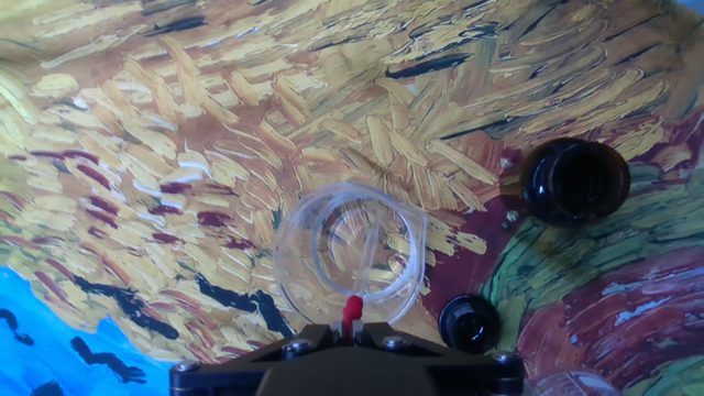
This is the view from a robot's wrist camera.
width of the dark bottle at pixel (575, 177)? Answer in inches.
2.3 in
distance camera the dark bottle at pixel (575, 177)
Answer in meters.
0.271 m
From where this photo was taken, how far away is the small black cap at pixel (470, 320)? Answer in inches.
13.9 in
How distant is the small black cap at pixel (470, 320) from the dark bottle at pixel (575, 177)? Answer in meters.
0.134 m
